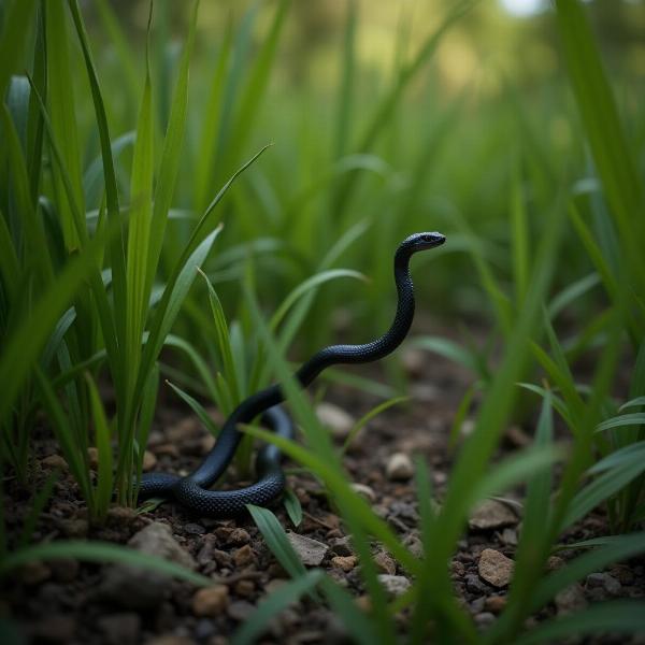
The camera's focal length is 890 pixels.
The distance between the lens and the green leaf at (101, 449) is 15.3 inches.
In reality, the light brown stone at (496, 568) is 0.7 inches wide.
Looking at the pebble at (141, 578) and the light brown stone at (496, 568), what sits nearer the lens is the pebble.
